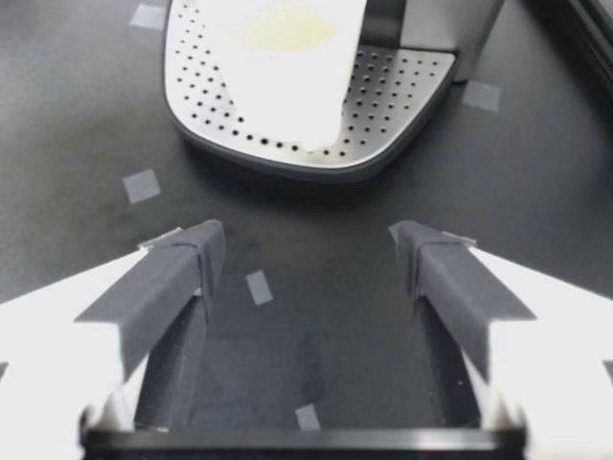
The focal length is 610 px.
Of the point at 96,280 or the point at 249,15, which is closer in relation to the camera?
the point at 96,280

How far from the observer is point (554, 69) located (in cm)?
41.1

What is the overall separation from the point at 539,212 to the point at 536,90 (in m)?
0.090

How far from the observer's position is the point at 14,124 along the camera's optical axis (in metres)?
0.397

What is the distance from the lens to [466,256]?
96mm

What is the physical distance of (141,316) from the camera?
7.7cm

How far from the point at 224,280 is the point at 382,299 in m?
0.092

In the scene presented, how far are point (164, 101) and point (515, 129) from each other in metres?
0.230

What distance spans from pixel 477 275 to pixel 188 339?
0.167 ft

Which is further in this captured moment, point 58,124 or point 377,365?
point 58,124

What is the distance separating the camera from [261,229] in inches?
14.42

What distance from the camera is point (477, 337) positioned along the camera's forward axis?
0.073m

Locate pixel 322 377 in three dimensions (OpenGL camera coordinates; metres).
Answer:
(0.010, -0.075, -0.331)

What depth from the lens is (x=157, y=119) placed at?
15.68 inches

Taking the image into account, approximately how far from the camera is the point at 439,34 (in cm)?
36.6

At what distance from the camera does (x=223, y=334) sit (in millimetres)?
341

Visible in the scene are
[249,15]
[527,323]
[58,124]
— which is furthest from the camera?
[58,124]

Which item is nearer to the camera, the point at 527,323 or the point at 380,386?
the point at 527,323

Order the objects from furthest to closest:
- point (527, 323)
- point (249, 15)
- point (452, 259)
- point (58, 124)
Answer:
point (58, 124) → point (249, 15) → point (452, 259) → point (527, 323)

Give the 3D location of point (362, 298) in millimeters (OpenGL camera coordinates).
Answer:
(34, -34, -348)

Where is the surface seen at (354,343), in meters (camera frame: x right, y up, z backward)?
(0.028, -0.058, -0.338)

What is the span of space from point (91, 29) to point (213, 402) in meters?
0.276

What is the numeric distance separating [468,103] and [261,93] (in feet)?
0.517
